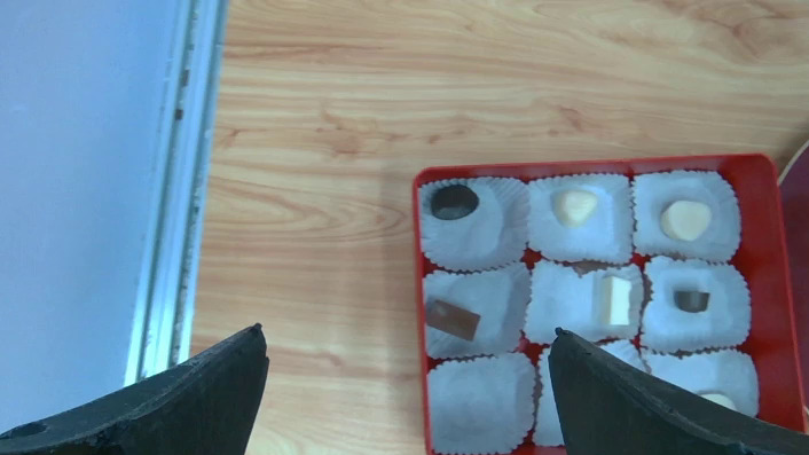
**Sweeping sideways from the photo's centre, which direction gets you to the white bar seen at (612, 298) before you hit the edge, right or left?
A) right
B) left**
A

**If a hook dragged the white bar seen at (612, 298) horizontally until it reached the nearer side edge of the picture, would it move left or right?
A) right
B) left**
A

